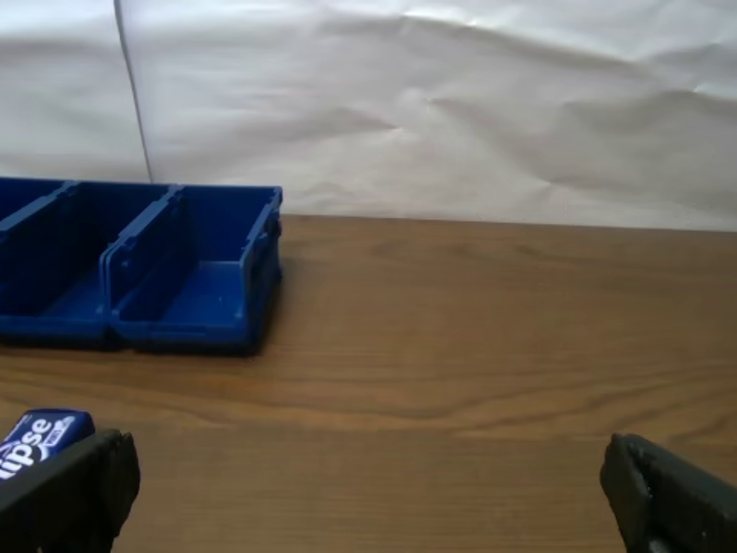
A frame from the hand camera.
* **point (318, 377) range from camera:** 36.5 cm.
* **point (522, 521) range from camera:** 26.5 cm.
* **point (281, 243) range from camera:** 55.3 cm.
